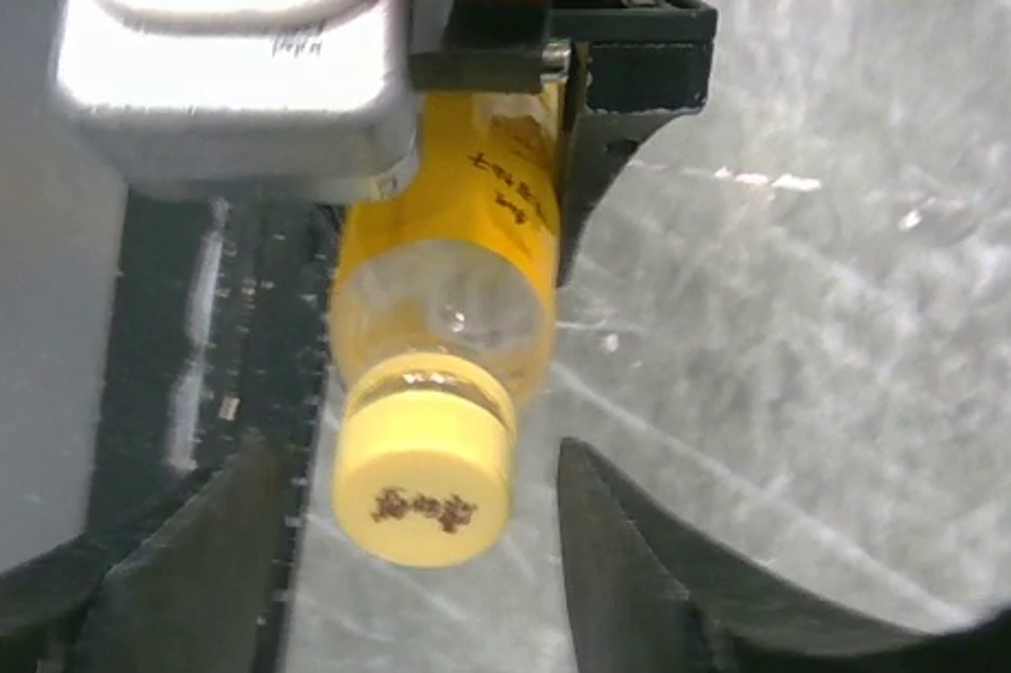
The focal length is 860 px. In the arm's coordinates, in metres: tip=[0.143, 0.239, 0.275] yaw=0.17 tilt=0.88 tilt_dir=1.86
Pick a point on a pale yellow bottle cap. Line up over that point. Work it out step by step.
Pale yellow bottle cap: at (423, 456)
Where the gripper would land: (412, 459)
Error right in the image ≈ 0.005 m
Error up in the image ≈ 0.002 m
Image right, in the arm's axes = (cos(yaw), sin(yaw)) = (cos(0.17), sin(0.17)) = (0.986, 0.169)
Image up, in the arm's axes = (-sin(yaw), cos(yaw)) = (-0.169, 0.986)
Move = error right · image right + error up · image up = 0.005 · (0.986, 0.169) + 0.002 · (-0.169, 0.986) = (0.005, 0.003) m
Goal = tip + move = (0.143, 0.239) + (0.005, 0.003) = (0.148, 0.242) m
Distance to move = √(0.005² + 0.003²) = 0.006 m
Lined up to begin with (within 0.02 m)? 0.006 < 0.02, so yes
